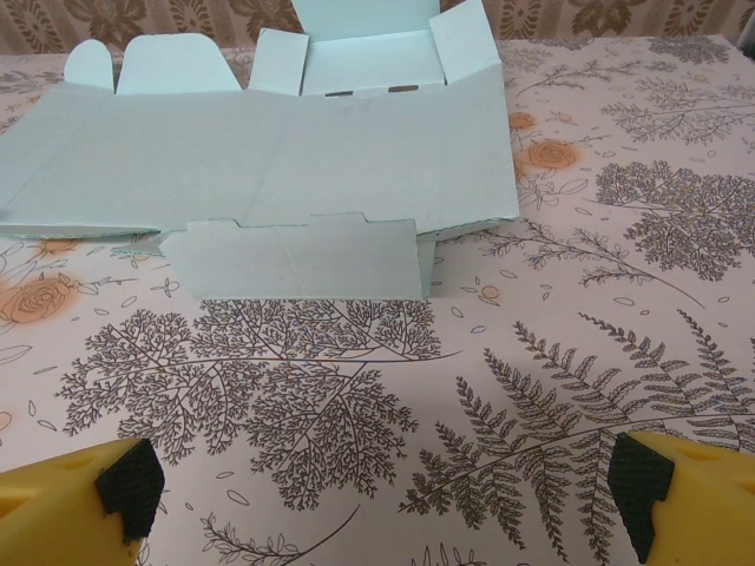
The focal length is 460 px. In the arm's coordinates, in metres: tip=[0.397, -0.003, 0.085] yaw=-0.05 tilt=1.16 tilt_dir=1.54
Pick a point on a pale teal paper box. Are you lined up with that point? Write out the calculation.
Pale teal paper box: at (315, 182)
Spot straight below the gripper: (393, 541)
Offset right in the image ≈ -0.040 m
Offset up in the image ≈ 0.184 m
Image right, in the arm's axes = (cos(yaw), sin(yaw)) = (cos(-0.05), sin(-0.05)) = (0.999, -0.050)
Image up, in the arm's axes = (-sin(yaw), cos(yaw)) = (0.050, 0.999)
Move = offset right * image right + offset up * image up = -0.040 * (0.999, -0.050) + 0.184 * (0.050, 0.999) = (-0.031, 0.186) m
Goal = tip + move = (0.397, -0.003) + (-0.031, 0.186) = (0.366, 0.183) m
Distance to move = sqrt((-0.031)^2 + 0.186^2) = 0.189 m
Lined up (within 0.02 m)? 0.189 >= 0.02, so no
